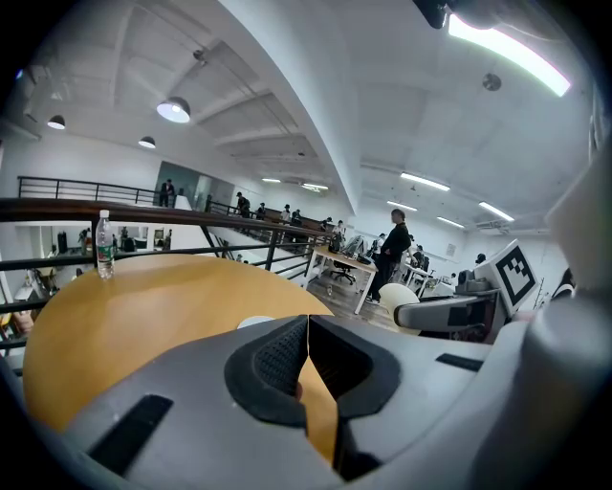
the spot at pixel (x=217, y=236) compared to the spot at pixel (x=218, y=300), nearer:
The spot at pixel (x=218, y=300).
the spot at pixel (x=228, y=143) range from camera:
4.5 m.
more distant of the spot at pixel (x=298, y=300) / the spot at pixel (x=260, y=117):
The spot at pixel (x=260, y=117).
extra depth of the spot at pixel (x=285, y=190) over the spot at pixel (x=349, y=250):
3.8 m.
